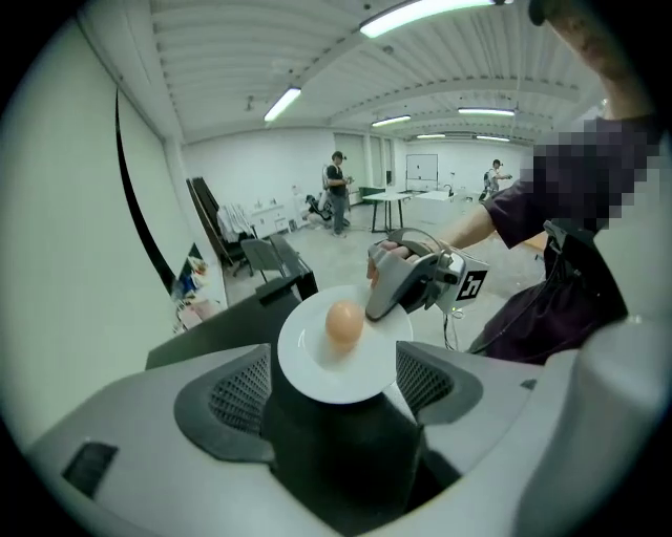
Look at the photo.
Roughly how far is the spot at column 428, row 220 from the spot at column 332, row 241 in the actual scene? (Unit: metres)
2.5m
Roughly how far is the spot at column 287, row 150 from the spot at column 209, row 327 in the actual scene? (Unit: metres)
4.4m
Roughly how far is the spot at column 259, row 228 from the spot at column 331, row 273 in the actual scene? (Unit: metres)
2.2m
